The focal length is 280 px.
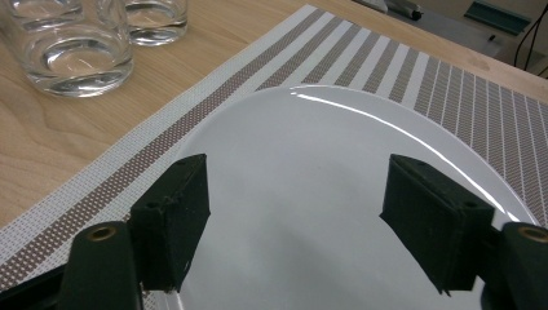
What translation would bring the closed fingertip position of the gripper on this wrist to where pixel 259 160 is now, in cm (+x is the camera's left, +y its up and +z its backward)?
(1.7, 0.5, -5.1)

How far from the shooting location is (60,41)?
183mm

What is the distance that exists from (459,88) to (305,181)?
20.9cm

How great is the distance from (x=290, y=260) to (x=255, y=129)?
79mm

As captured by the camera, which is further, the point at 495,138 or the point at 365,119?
the point at 495,138

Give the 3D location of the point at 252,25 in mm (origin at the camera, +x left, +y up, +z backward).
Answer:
(19, 127, -271)

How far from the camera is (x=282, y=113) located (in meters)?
0.184

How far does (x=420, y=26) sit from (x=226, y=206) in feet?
6.899

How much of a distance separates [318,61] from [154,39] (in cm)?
13.9

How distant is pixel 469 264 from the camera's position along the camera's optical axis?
0.068 meters

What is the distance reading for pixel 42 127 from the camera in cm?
15.7

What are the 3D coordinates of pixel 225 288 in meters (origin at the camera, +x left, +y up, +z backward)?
(0.020, -0.056, -0.118)

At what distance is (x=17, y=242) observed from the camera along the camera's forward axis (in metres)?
0.120

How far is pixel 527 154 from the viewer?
0.734 feet

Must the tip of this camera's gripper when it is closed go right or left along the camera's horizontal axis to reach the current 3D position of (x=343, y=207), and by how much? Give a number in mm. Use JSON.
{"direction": "right", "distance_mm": 30}

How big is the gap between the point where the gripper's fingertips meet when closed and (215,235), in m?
0.050

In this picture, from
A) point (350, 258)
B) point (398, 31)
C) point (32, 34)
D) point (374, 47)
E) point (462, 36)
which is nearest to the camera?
point (350, 258)

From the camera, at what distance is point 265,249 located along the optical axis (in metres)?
0.133

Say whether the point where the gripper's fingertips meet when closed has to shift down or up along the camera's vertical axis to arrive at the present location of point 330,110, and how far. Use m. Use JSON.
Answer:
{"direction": "up", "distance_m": 0.040}

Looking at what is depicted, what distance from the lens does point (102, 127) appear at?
0.541 ft

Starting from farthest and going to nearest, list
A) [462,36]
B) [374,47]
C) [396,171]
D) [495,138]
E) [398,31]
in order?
[462,36] → [398,31] → [374,47] → [495,138] → [396,171]

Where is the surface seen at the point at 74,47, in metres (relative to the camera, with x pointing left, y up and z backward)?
(0.132, 0.072, -0.185)

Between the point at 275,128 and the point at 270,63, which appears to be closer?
the point at 275,128

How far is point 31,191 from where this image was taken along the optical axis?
13.4 cm

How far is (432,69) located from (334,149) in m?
0.180

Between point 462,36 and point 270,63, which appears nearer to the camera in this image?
point 270,63

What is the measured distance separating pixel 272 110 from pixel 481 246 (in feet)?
0.444
